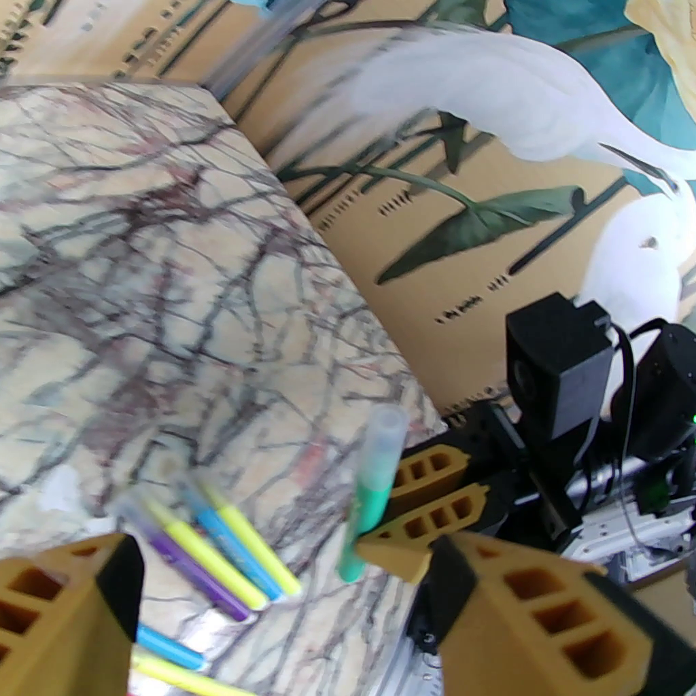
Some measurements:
Query: Say left or right: where is the gripper relative to the green pen at (380,450) in the picture?
Options: right | left
Result: left
Query: Seen from the camera, does the green pen at (380,450) appear farther or closer than the yellow pen at (175,527)?
Options: farther | closer
Result: closer
Query: Name the horizontal side of the yellow pen at (175,527), as seen in the picture, where the gripper is.
Options: right | left
Result: right
